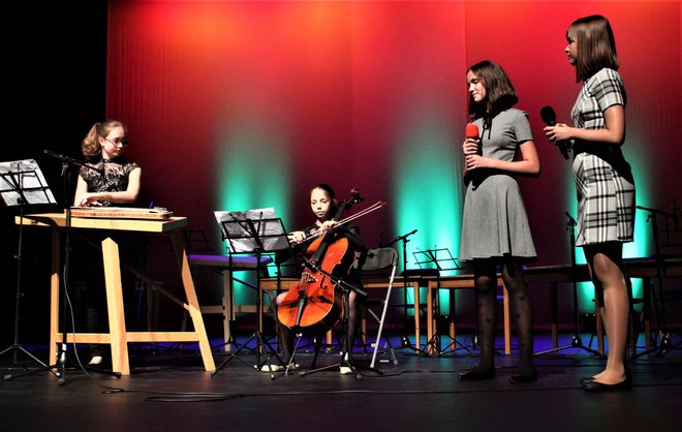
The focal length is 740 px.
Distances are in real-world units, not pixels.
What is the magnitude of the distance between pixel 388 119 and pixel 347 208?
4.79 meters

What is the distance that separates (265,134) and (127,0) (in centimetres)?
228

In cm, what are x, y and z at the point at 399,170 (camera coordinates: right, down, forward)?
(70, -55, 885)

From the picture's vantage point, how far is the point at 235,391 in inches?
123

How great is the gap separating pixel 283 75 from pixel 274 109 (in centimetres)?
41

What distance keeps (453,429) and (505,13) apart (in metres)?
7.67

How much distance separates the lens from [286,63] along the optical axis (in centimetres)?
888

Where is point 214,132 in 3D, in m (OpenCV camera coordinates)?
(-1.51, -0.99, 8.81)

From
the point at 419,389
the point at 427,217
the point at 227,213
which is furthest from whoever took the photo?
the point at 427,217

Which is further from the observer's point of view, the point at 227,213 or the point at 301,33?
the point at 301,33

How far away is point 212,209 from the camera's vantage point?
8773 millimetres

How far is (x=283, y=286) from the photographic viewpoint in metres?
5.91

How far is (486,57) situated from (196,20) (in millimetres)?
3494

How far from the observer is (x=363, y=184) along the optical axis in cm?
884

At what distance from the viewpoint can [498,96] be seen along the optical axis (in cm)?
340

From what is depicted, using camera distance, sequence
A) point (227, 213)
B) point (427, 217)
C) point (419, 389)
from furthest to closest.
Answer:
point (427, 217)
point (227, 213)
point (419, 389)

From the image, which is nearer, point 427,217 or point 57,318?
point 57,318

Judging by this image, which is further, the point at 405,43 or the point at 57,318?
the point at 405,43

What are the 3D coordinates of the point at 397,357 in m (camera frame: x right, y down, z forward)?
(0.41, 1.02, 5.34)

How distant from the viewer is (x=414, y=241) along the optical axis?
28.8 ft

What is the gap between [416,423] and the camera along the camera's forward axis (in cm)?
218

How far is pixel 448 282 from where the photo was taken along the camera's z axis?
19.9ft

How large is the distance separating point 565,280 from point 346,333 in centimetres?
226
